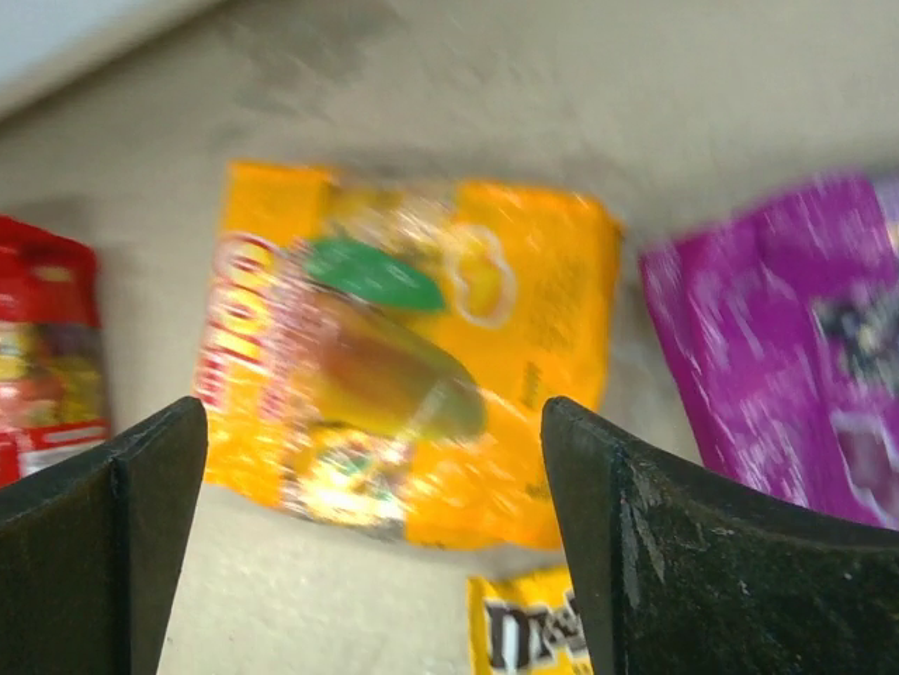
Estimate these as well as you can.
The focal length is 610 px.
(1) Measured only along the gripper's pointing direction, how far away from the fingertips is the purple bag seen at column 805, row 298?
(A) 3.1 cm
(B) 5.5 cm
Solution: (B)
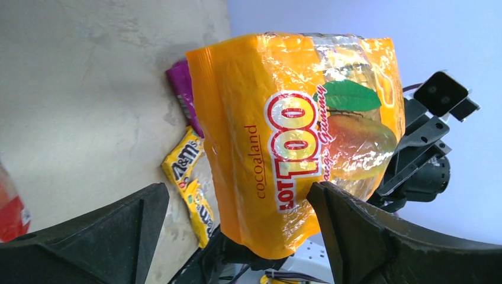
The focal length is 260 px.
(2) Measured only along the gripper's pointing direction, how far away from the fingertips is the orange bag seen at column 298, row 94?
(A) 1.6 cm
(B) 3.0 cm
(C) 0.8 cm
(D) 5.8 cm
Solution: (B)
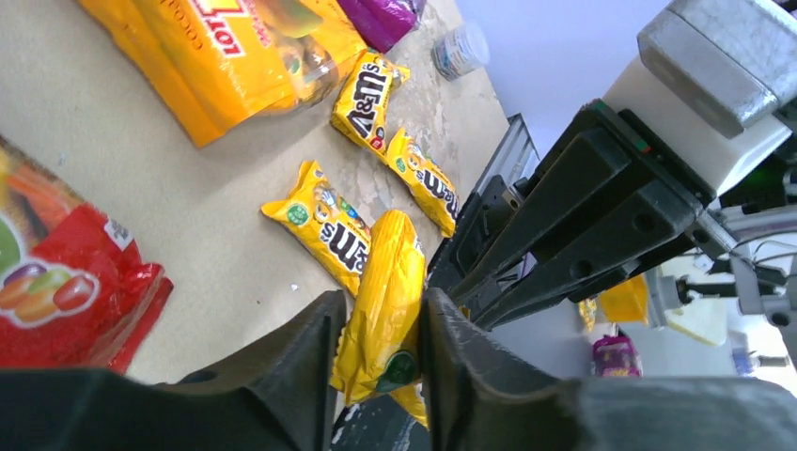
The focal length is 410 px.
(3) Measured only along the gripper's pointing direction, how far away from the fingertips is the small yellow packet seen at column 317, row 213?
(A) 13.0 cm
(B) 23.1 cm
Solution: (A)
